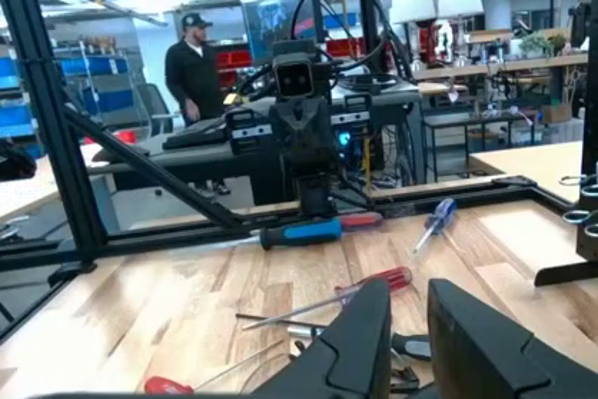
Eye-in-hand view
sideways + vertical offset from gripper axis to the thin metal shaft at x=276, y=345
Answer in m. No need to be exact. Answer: The in-plane displacement from the gripper axis to the thin metal shaft at x=276, y=345 amounts to 0.09 m to the left and 0.20 m down.
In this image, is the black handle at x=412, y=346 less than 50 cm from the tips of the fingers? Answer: yes
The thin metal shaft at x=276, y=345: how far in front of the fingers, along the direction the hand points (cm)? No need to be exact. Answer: The along-axis distance from the fingertips to the thin metal shaft at x=276, y=345 works out to 25 cm.
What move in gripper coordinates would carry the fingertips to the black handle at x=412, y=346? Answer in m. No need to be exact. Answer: The fingertips will meet the black handle at x=412, y=346 after a gripper-frame move of 0.03 m to the right, 0.18 m down and 0.23 m forward.
